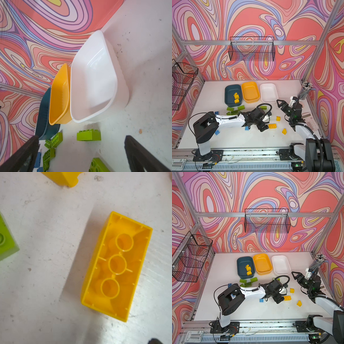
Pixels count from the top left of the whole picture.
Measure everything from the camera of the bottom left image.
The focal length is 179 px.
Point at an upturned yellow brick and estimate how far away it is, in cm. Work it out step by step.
Pixel: (116, 266)
Edge pixels: (101, 312), (132, 219)
Apparent size = sqrt((132 - 101)**2 + (312 - 219)**2) = 98 px
True size ~ 6.5 cm
Distance from the camera = focal length * true size / apparent size = 179 * 6.5 / 98 = 11.9 cm
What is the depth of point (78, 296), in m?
0.138
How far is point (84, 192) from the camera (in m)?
0.151
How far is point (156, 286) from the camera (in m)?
0.144
